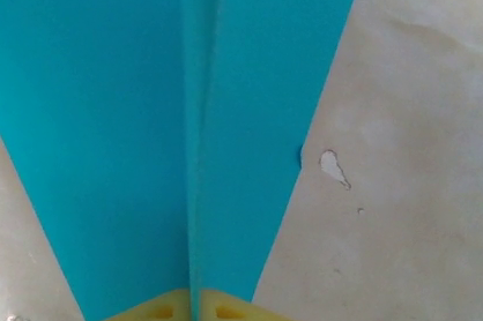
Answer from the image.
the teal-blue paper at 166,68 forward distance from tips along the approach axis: 4.2 centimetres
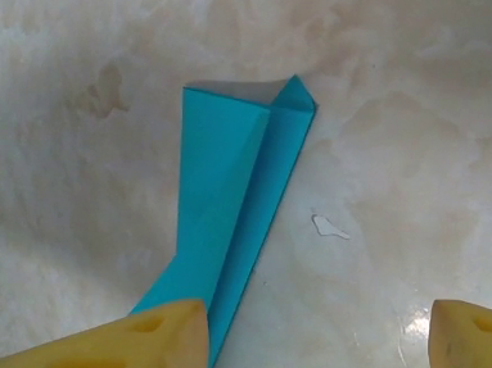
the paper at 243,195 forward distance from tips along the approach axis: 10.1 centimetres
